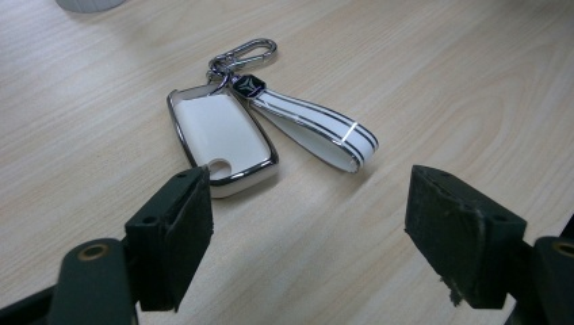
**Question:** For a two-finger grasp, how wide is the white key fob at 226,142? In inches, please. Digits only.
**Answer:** 1.5

